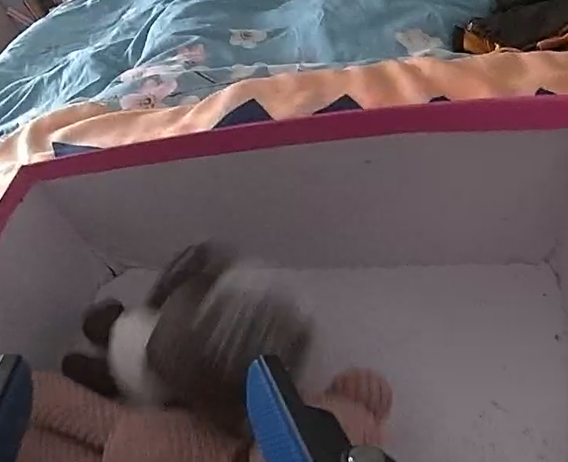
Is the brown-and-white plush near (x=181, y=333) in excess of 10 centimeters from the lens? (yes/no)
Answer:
yes
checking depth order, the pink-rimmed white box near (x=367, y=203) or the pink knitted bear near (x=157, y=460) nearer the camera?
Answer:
the pink knitted bear
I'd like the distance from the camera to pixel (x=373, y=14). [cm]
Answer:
63.7 centimeters
